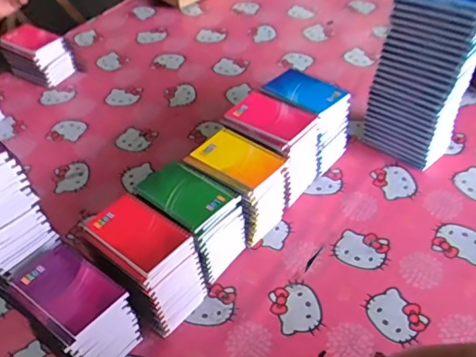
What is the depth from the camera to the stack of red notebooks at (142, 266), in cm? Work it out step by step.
Opposite edges: (110, 204), (194, 311)
Real size across the view ≈ 19.6 cm
Size in the image = sqrt((194 - 110)^2 + (311 - 204)^2) = 136 px
Focal length ≈ 480 px
Depth = focal length * real size / size in the image = 480 * 19.6 / 136 = 69.2 cm
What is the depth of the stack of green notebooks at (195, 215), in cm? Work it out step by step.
Opposite edges: (162, 166), (237, 257)
Real size across the view ≈ 18.2 cm
Size in the image = sqrt((237 - 162)^2 + (257 - 166)^2) = 118 px
Depth = focal length * real size / size in the image = 480 * 18.2 / 118 = 74.0 cm
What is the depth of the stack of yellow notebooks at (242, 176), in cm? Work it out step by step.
Opposite edges: (214, 134), (280, 221)
Real size across the view ≈ 18.1 cm
Size in the image = sqrt((280 - 214)^2 + (221 - 134)^2) = 109 px
Depth = focal length * real size / size in the image = 480 * 18.1 / 109 = 79.7 cm
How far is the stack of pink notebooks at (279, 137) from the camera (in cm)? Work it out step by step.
Opposite edges: (248, 93), (315, 179)
Real size across the view ≈ 18.9 cm
Size in the image = sqrt((315 - 248)^2 + (179 - 93)^2) = 109 px
Depth = focal length * real size / size in the image = 480 * 18.9 / 109 = 83.2 cm
